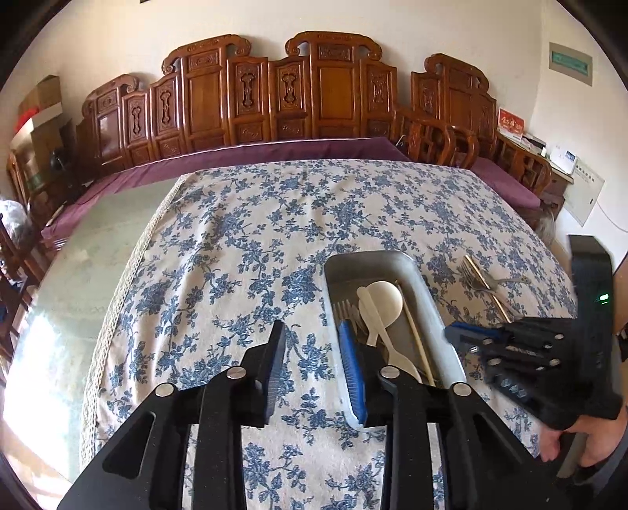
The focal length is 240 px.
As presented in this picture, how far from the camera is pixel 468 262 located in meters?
0.376

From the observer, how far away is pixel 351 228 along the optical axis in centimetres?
42.6

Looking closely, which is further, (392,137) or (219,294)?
(392,137)

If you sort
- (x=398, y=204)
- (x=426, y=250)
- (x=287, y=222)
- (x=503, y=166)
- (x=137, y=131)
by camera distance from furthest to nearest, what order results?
(x=503, y=166) → (x=137, y=131) → (x=398, y=204) → (x=287, y=222) → (x=426, y=250)

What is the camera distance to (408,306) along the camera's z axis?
1.015 ft

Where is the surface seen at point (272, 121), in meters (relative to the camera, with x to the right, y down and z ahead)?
(-0.216, -0.769, 1.094)

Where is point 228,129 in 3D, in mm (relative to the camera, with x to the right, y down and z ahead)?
(-456, -741, 1089)

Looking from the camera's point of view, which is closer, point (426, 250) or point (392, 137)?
point (426, 250)

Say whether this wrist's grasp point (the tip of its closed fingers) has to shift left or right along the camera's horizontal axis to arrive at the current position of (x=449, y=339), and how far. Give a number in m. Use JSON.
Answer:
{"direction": "right", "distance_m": 0.123}

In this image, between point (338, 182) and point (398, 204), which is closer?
point (398, 204)

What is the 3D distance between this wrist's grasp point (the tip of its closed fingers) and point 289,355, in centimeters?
15.6

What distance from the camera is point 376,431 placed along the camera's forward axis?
0.668ft

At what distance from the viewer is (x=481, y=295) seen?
325mm

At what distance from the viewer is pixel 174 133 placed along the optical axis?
104.4 cm

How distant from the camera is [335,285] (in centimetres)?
33.4

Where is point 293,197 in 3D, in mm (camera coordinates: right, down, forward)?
(-44, -150, 505)

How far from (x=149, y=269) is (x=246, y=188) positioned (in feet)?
0.963

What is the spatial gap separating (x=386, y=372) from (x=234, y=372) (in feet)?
0.192

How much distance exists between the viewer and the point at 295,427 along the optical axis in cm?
20.7

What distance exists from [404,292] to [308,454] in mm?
245

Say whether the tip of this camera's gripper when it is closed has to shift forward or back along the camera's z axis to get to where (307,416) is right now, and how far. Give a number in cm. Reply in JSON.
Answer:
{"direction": "forward", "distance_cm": 8.5}

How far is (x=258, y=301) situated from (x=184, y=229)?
0.806 ft

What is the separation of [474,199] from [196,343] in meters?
0.719

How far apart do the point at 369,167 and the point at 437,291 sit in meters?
0.436

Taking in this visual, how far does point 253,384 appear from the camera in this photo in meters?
0.082

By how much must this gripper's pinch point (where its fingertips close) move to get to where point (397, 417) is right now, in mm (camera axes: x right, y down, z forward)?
(27, 13, -68)

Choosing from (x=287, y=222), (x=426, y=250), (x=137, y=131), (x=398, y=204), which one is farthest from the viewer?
(x=137, y=131)
